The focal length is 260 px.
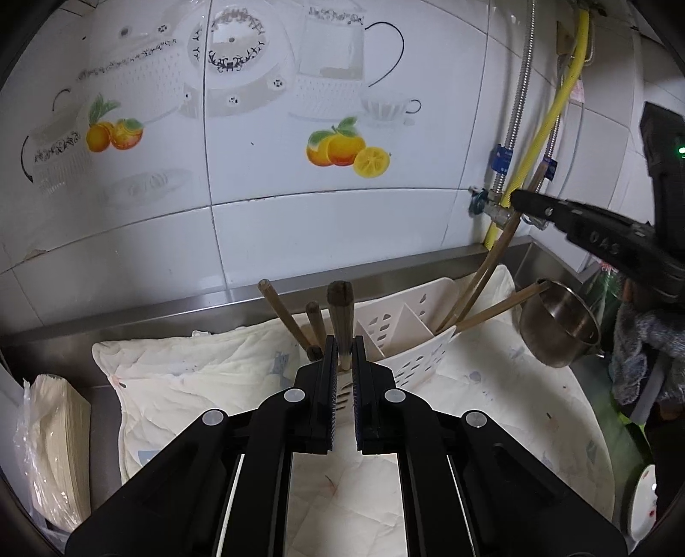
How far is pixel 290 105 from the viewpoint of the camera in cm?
20.5

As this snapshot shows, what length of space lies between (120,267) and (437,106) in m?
0.416

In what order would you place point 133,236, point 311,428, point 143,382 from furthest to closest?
point 143,382 → point 133,236 → point 311,428

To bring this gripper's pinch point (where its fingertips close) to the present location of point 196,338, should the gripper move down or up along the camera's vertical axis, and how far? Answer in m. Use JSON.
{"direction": "down", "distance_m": 0.036}

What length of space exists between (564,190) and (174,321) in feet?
2.468

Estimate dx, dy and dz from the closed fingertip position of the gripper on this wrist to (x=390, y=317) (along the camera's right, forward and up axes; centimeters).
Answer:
(5.2, 16.5, -1.1)

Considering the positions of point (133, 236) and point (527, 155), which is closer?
point (133, 236)

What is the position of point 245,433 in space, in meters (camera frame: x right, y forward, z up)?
(-0.031, 0.067, -0.049)

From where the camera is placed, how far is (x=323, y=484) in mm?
226

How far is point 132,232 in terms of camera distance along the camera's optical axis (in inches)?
8.10

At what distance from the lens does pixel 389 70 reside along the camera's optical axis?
0.696 feet

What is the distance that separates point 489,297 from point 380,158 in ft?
1.219

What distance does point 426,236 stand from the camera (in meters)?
0.389

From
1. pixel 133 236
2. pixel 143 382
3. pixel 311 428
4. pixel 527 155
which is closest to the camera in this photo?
pixel 311 428

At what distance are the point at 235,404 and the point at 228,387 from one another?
25 mm

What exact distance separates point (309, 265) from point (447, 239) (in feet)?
0.775

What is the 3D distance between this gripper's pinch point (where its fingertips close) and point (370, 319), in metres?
0.152

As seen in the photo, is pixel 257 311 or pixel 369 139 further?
pixel 257 311

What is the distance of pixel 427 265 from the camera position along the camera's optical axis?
1.307ft

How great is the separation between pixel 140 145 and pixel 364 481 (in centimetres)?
41.5

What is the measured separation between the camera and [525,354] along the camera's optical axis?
390 millimetres

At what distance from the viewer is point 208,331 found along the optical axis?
0.932ft

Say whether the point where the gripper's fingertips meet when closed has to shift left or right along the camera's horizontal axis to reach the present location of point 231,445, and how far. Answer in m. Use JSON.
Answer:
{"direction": "left", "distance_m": 0.034}

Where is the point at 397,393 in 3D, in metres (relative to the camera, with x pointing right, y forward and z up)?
(0.018, 0.081, -0.039)

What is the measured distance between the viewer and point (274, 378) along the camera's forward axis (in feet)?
1.074

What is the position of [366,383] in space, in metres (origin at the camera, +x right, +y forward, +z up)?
(0.008, 0.090, -0.039)

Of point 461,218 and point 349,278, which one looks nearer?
point 349,278
